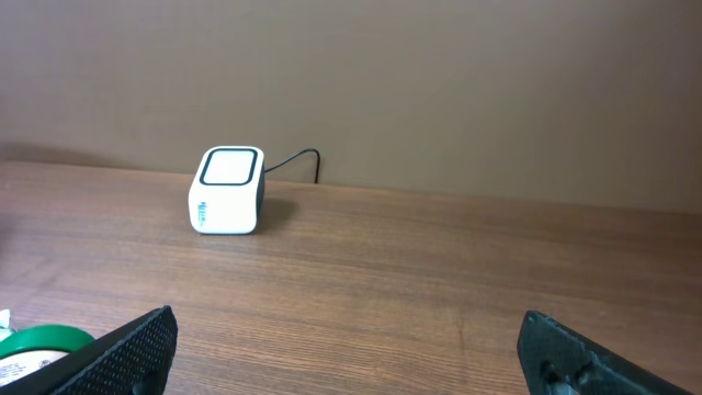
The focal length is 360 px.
Question: distance camera pixel (155, 376)
[metres]
Answer: It's about 0.085 m away.

Question: Distance of pixel (185, 324) from the lens? [metres]
Answer: Roughly 0.339 m.

Question: What's the range from the camera to pixel (252, 116)? [metres]
Answer: The depth is 0.614 m.

Question: Let me know the depth of pixel (488, 298). [metres]
Answer: Roughly 0.385 m from the viewpoint.

Question: distance from camera to pixel (618, 75)? [metres]
Answer: That's 0.508 m.

Question: How far away does pixel (624, 45) sit from the point where this was shot? [metres]
Answer: 0.492 m, roughly.

Question: Let me know the depth of pixel (539, 153). [metres]
Answer: I'd estimate 0.572 m.

